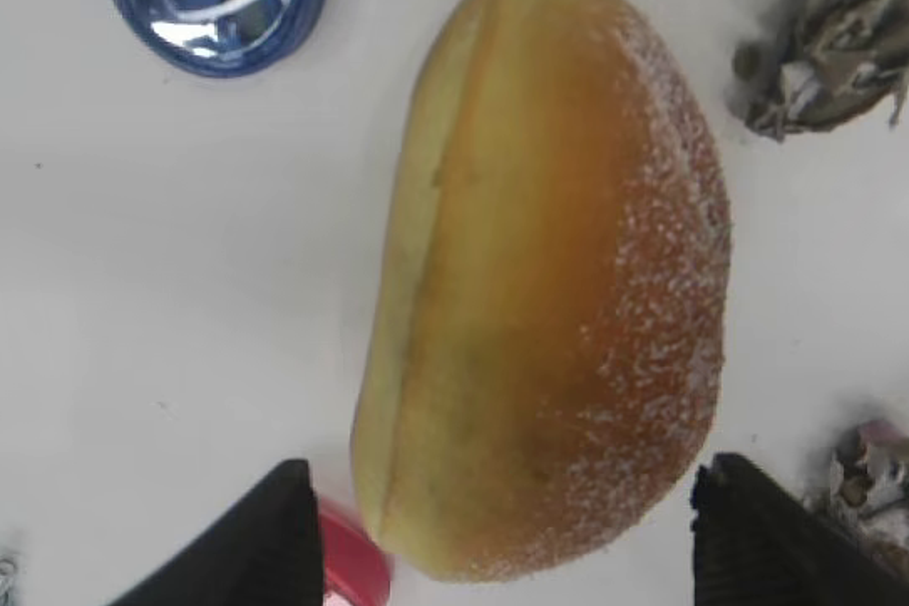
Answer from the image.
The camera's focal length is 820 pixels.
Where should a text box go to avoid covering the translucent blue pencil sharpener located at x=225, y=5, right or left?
right
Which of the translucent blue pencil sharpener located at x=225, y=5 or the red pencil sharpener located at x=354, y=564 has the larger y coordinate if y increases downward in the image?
the red pencil sharpener
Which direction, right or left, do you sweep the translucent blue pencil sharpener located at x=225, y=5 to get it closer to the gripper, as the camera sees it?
right
